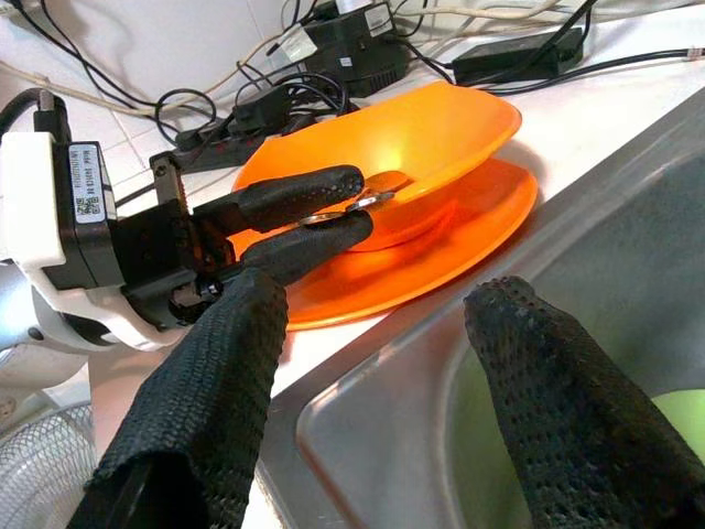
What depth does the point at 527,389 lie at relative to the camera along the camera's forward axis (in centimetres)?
7.6

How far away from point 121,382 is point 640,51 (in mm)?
510

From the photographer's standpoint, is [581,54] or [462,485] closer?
[462,485]

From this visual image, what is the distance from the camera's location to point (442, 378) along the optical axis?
0.633ft

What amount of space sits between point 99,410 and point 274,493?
0.137 m

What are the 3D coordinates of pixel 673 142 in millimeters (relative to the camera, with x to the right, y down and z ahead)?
(209, -76, 284)

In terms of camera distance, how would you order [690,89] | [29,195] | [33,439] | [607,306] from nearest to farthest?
1. [29,195]
2. [607,306]
3. [690,89]
4. [33,439]

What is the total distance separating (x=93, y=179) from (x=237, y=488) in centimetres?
11.7

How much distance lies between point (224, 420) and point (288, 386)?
6.21 inches

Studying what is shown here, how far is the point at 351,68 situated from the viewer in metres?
0.626

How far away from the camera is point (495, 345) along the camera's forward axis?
89mm

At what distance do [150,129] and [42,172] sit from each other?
2.156 ft

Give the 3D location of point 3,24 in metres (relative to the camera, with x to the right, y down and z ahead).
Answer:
(-0.467, -0.316, 0.595)

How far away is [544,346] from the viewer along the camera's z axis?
0.073 m

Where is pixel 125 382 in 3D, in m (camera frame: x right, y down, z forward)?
(-0.136, 0.074, 0.264)

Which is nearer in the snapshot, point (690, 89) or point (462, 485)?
point (462, 485)

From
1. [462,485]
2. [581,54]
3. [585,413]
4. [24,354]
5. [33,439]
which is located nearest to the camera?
[585,413]

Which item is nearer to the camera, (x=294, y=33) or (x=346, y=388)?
(x=346, y=388)

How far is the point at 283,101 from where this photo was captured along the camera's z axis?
0.541 metres

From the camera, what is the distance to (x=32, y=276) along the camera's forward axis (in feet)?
0.449

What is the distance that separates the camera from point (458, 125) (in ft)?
0.974

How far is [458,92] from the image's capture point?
0.308 meters

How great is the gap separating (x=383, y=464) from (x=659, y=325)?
0.249 m
